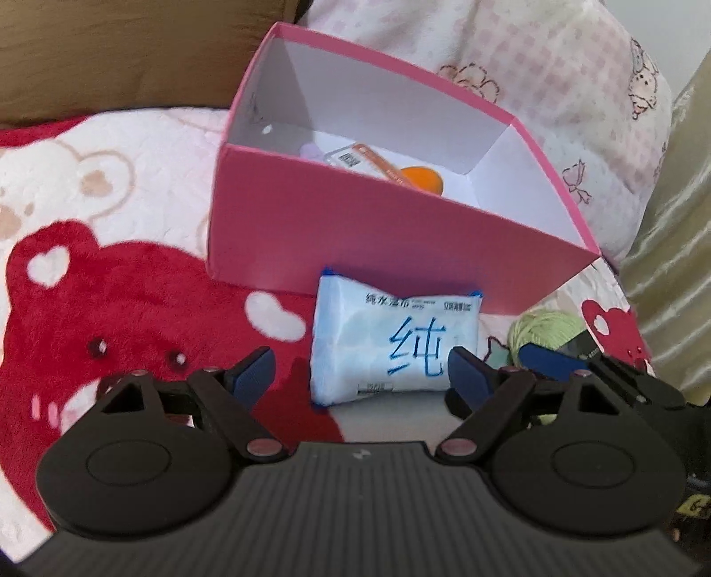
(1) From the camera's point of view, which is nearer: the open pink box at (x=355, y=239) or point (x=426, y=361)?
Solution: The open pink box at (x=355, y=239) sits closer.
(2) Depth to point (x=186, y=236), please. I need it in inches.
Solution: 8.2 inches or so.
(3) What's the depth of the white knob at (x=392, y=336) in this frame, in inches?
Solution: The camera can't see the white knob from here.
(4) Of the two, point (x=515, y=36) and the pink patterned pillow at (x=532, y=88), which is closest to the camera?
Solution: Point (x=515, y=36) is closer to the camera.
